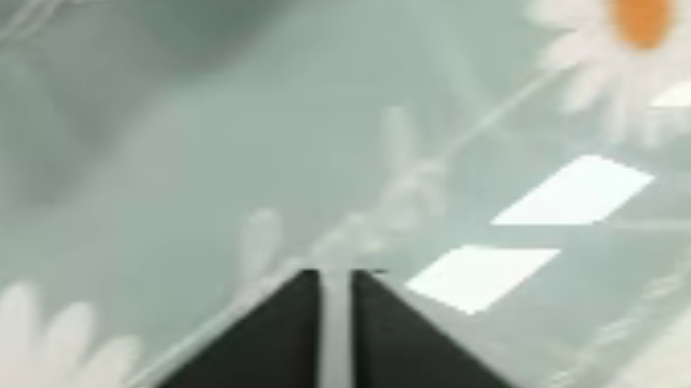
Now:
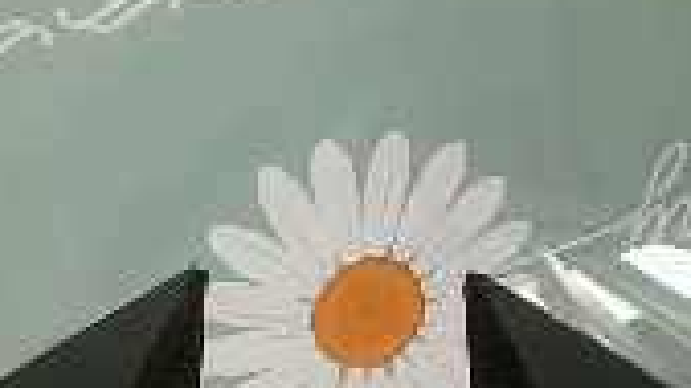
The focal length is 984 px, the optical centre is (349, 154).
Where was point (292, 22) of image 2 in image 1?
out of view
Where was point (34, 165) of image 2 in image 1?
out of view
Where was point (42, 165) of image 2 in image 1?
out of view
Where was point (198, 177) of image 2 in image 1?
out of view
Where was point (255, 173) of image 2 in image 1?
out of view
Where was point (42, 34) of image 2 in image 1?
out of view
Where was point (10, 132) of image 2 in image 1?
out of view
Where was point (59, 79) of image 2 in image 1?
out of view
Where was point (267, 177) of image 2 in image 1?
out of view
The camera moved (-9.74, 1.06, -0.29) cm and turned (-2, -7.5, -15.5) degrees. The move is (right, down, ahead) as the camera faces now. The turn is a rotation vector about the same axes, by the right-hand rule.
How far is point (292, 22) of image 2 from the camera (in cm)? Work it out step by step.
In image 1: out of view, so can't triangulate
Estimated depth ≈ 27.3 cm
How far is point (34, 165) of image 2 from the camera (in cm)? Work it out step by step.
In image 1: out of view, so can't triangulate
Estimated depth ≈ 26.1 cm
